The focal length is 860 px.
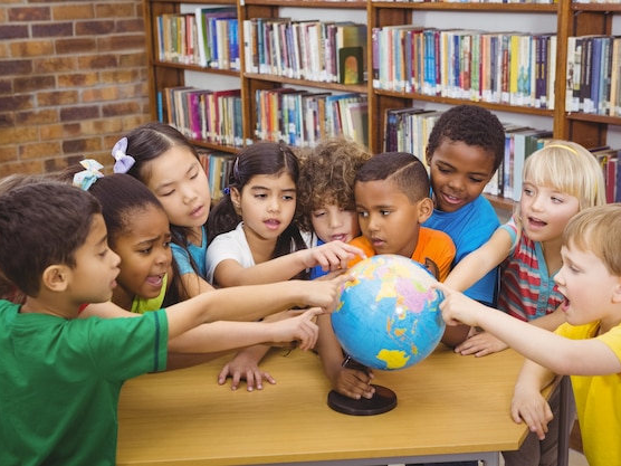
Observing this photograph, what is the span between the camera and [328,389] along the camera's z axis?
2.34 metres

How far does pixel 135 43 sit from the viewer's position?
6.90 metres

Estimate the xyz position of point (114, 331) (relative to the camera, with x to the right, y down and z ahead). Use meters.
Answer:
(-0.43, 0.22, 1.91)

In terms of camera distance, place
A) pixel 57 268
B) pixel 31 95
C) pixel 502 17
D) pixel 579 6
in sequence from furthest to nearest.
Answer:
pixel 31 95
pixel 502 17
pixel 579 6
pixel 57 268

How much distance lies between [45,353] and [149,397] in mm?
508

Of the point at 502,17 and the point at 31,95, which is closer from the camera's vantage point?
the point at 502,17

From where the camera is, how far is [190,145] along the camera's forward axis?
288cm

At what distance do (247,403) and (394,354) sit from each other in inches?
18.0

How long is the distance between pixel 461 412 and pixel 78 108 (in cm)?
515

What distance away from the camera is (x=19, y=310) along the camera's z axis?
203cm

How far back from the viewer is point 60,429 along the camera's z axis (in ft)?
6.40

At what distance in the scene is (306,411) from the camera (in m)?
2.22

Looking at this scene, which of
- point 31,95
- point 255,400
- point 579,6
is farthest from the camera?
point 31,95

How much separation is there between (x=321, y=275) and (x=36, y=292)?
1.09 meters

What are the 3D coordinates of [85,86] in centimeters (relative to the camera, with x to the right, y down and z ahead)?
(-173, -113, 664)

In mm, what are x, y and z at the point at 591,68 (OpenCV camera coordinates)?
(1293, -756, 3967)

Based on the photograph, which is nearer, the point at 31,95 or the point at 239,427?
the point at 239,427

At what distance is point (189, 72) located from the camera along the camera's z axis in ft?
23.6

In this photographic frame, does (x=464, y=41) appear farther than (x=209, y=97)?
No

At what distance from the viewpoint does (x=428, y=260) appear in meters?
2.62

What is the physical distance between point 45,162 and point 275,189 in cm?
426

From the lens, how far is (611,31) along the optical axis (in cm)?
415

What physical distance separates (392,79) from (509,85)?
2.62ft
